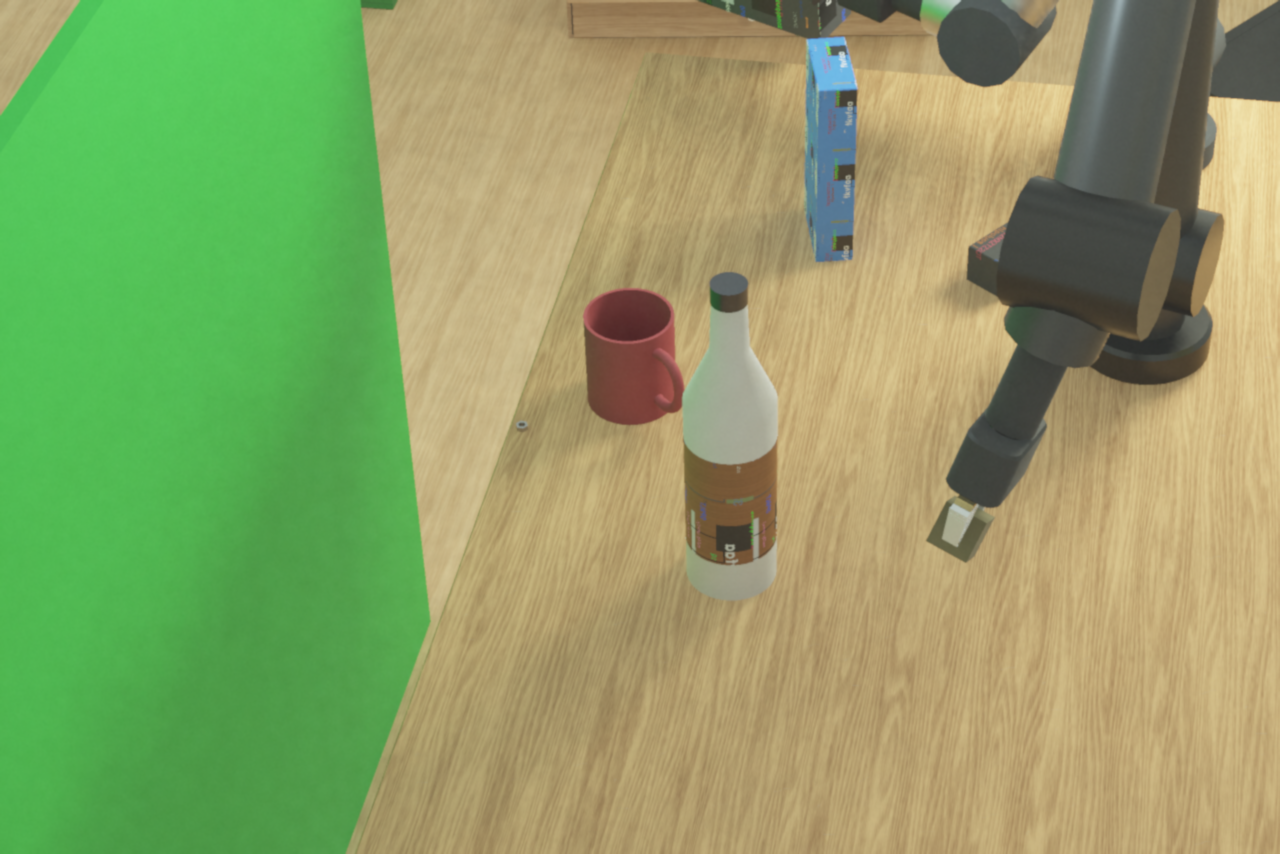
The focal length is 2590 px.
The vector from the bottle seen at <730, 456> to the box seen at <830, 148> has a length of 0.48 m.
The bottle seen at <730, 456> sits 2.05 m from the camera.
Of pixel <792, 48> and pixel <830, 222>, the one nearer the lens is pixel <830, 222>.
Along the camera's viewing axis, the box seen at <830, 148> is 2.42 m out.
